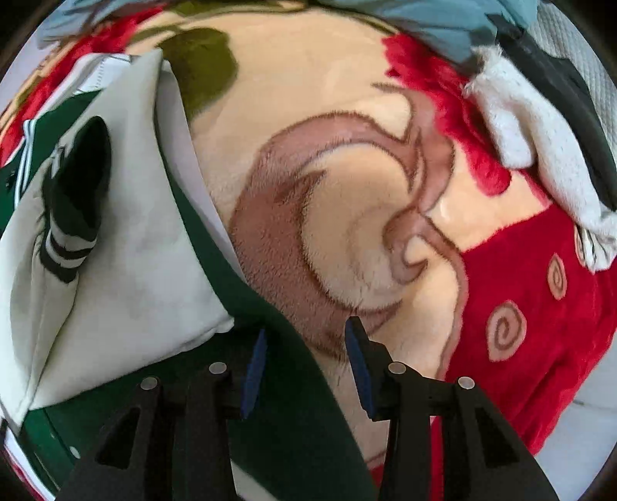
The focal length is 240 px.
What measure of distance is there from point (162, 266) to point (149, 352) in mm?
40

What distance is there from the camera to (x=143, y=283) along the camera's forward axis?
90 millimetres

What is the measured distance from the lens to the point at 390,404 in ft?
0.20

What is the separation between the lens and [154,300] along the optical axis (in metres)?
0.09

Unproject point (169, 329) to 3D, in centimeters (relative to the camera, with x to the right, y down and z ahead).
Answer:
(-6.0, 3.1, 9.0)

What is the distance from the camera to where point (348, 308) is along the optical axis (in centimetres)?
11.9

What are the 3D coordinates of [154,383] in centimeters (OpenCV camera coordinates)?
(-5.0, 4.2, 6.0)

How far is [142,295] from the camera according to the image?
89mm

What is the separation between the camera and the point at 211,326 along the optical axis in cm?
9.6

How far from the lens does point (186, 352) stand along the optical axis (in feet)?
0.31

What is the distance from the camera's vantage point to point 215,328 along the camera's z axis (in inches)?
3.82

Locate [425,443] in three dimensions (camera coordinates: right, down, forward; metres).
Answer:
(0.030, 0.045, 0.039)

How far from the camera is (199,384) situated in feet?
0.20
